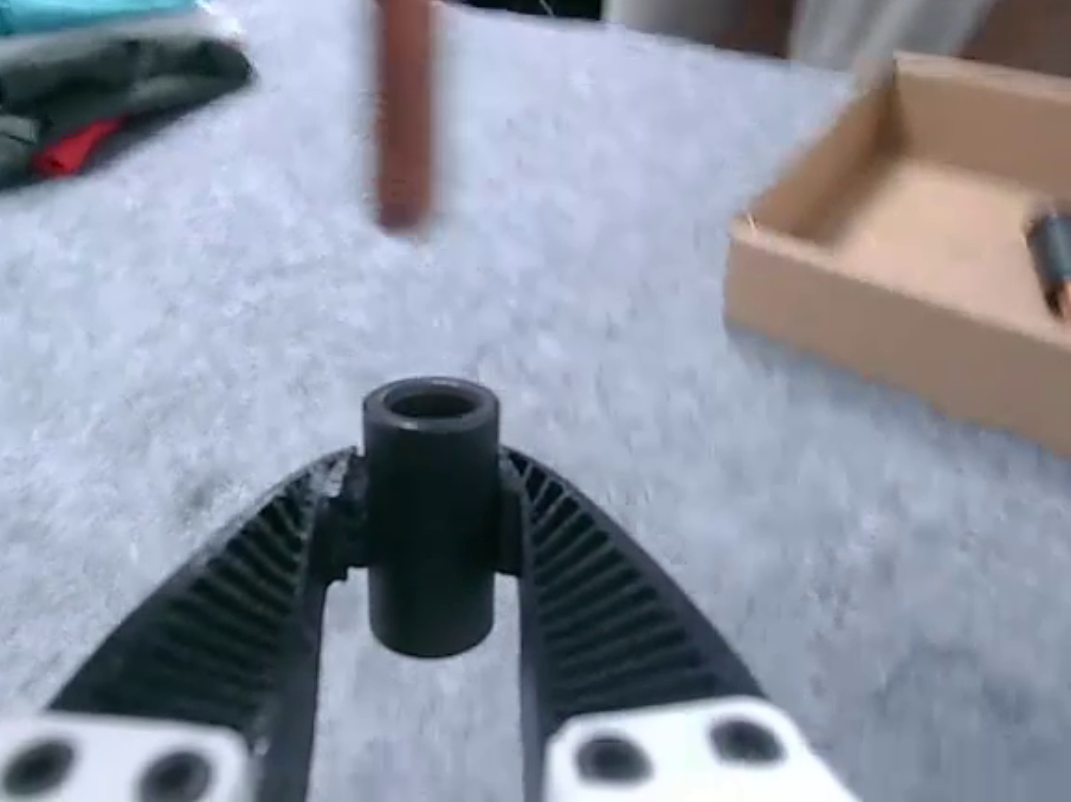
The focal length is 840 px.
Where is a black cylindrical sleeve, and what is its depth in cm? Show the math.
Pixel: (431, 552)
Endpoints: (433, 377), (433, 658)
Span in the image = 658 − 377 = 281 px
Actual span ≈ 3.9 cm
Distance = focal length × actual span / span in the image = 840 × 3.9 / 281 = 11.7 cm
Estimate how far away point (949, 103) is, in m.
0.35
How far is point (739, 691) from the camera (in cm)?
8.2
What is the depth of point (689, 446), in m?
0.27
